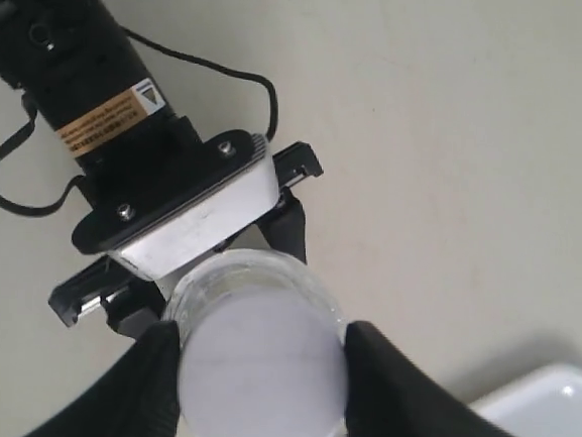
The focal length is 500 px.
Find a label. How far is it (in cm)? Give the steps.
Pixel: (141, 101)
Edges: (66, 145), (158, 91)
Apparent span = sqrt((158 - 66)^2 + (145 - 91)^2) = 107 px
Real span: about 5.3 cm
Distance = focal length * real span / apparent span = 500 * 5.3 / 107 = 24.8 cm
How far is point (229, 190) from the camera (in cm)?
19.2
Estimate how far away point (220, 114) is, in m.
0.37
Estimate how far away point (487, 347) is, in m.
0.34
